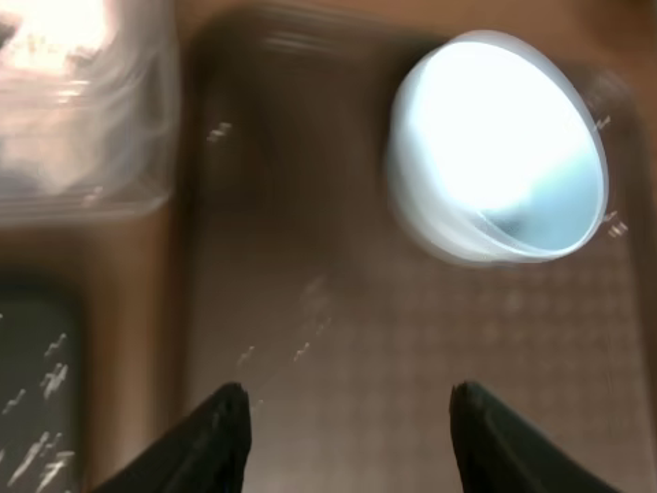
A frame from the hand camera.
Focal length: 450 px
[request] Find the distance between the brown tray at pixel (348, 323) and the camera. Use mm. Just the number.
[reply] 234
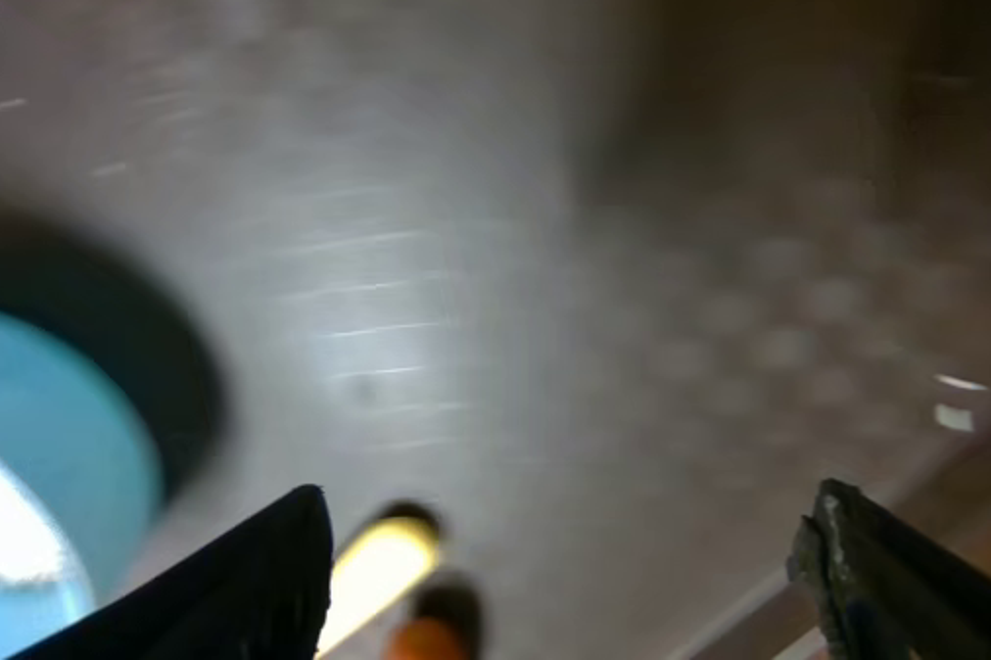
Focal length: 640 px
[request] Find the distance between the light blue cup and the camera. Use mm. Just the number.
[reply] 158
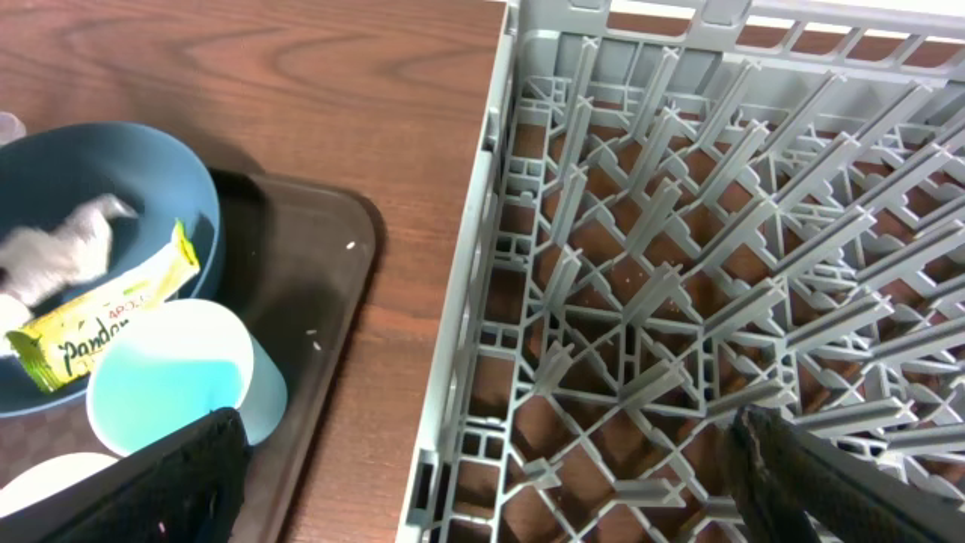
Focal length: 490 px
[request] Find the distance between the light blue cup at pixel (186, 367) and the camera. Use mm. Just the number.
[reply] 270
